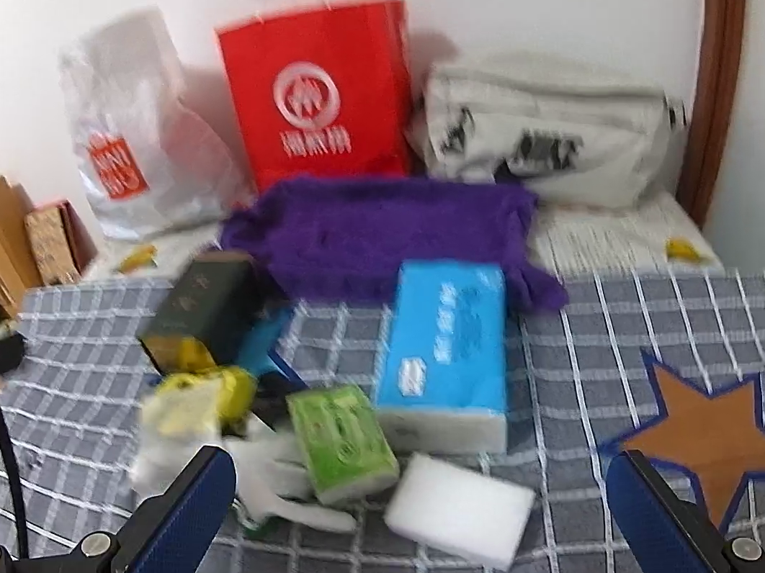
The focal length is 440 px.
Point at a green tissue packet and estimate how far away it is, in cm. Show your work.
Position in the image: (349, 457)
Edge pixels: (304, 453), (380, 427)
Apparent size = √((380 − 304)² + (453 − 427)²) = 80 px
True size ≈ 5.1 cm
Depth = focal length × true size / apparent size = 440 × 5.1 / 80 = 28.1 cm
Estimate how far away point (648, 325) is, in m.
0.390
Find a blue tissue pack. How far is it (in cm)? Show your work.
Position in the image: (441, 399)
Edge pixels: (385, 357), (505, 357)
Apparent size = 505 − 385 = 120 px
True size ≈ 8.4 cm
Depth = focal length × true size / apparent size = 440 × 8.4 / 120 = 30.8 cm
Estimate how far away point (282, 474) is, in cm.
26.9
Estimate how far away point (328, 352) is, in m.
0.395
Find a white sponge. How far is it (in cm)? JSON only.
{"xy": [462, 512], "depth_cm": 24.9}
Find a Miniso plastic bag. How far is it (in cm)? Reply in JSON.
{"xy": [158, 171], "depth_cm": 48.8}
